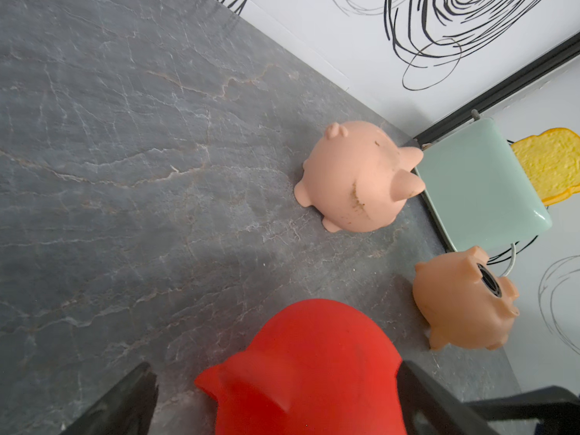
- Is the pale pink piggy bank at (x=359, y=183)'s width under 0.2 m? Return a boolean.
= true
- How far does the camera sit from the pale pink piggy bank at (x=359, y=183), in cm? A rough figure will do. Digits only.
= 25
